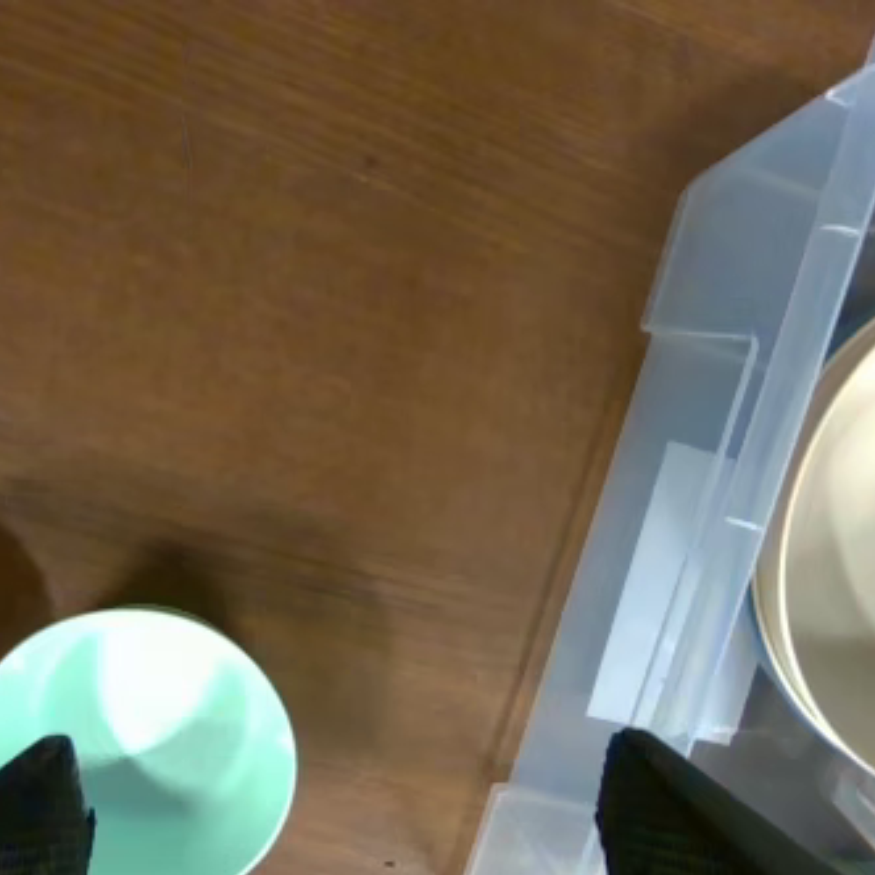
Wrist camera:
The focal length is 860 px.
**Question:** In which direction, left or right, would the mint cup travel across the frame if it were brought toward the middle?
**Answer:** right

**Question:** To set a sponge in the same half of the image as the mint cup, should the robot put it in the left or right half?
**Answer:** left

